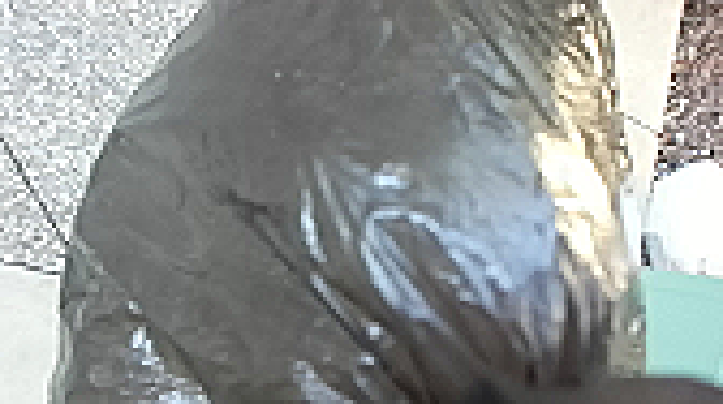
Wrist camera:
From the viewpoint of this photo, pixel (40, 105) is 73.2 cm away.
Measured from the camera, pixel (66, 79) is 75.3 cm away.
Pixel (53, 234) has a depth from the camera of 70.0 cm.
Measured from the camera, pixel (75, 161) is 74.2 cm away.
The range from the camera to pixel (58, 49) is 75.3 cm.
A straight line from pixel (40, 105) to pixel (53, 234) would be 24.8 cm long.
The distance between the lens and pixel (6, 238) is 68.9 cm.
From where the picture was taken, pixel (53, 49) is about 75.0 cm away.
